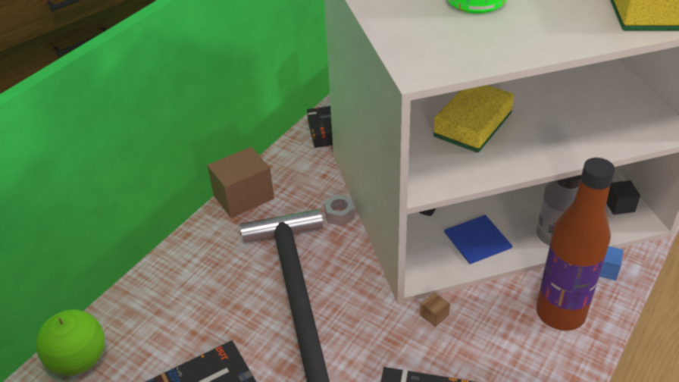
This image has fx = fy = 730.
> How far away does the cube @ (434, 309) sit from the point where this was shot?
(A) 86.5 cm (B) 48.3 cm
A
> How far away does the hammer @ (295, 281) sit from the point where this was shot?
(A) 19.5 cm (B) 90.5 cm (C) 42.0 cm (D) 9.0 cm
B
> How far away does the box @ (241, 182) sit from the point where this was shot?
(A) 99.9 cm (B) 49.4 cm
A
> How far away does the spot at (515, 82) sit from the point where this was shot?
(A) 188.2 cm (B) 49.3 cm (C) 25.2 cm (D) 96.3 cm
D
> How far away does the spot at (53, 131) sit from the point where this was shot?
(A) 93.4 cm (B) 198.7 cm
A
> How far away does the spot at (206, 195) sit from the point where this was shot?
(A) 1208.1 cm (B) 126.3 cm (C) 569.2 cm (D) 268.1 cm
B
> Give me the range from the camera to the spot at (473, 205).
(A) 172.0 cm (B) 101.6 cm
B
